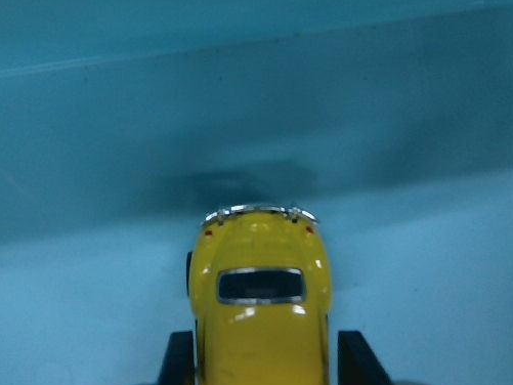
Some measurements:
What up/down adjustment of the end effector, in its own frame, centers it on the yellow beetle car near <259, 272>? Use meters. No need to be exact. Tell me briefly.
Around 0.04 meters up, I think.

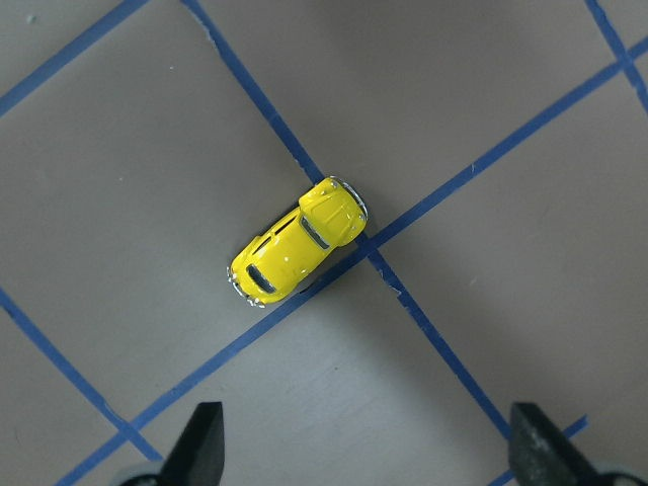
What up/down adjustment of the end effector, in its own frame, centers it on the yellow beetle car near <329, 217>? Use meters. No need to be exact. Tell me briefly.
Around 0.06 meters up, I think.

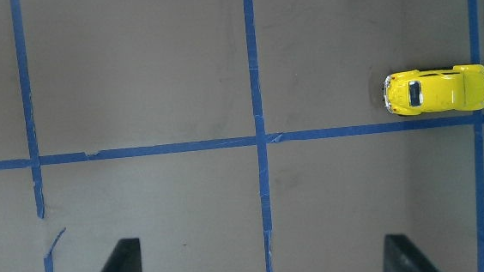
What up/down adjustment of the end effector, in its own frame, centers it on the yellow beetle car near <412, 93>? Use meters. No need to be exact. Tell me briefly.
Around 0.04 meters up, I think.

